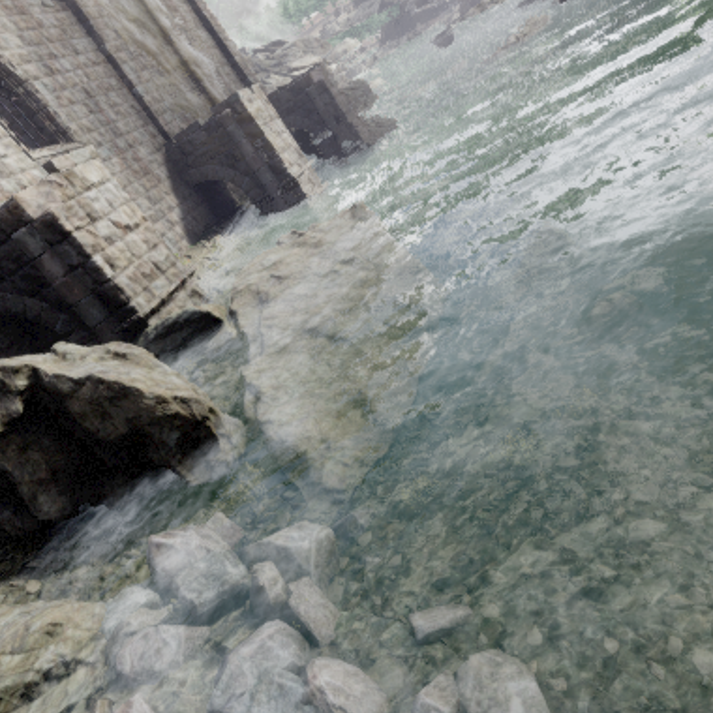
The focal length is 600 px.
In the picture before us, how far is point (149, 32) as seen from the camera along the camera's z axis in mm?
22545

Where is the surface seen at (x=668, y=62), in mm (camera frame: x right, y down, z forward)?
(7692, -7223, 13888)

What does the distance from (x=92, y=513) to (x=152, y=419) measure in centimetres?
180

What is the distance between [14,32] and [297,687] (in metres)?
18.6

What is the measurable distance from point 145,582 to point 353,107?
1064 inches

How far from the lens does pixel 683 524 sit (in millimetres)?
4137

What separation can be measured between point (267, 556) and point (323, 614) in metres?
0.85

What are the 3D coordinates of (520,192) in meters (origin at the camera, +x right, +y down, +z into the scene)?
(3.31, -3.29, 11.62)

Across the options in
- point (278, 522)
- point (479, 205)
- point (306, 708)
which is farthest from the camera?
point (479, 205)

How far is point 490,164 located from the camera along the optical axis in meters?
14.2

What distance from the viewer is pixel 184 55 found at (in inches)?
931

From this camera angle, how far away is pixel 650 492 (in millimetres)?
4473

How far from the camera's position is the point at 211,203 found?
21.5 meters

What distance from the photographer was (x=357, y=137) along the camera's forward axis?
85.4 ft

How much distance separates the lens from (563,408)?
5.68m

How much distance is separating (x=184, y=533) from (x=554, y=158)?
34.7ft

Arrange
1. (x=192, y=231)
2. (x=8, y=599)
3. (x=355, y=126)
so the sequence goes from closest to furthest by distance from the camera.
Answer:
(x=8, y=599), (x=192, y=231), (x=355, y=126)

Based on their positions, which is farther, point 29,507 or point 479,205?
point 479,205

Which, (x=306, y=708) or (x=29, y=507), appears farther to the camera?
(x=29, y=507)

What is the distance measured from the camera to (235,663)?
4.29m

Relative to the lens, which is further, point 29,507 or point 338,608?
point 29,507

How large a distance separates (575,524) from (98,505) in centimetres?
572

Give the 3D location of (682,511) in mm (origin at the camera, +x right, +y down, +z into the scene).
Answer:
(2370, 1117, 4188)
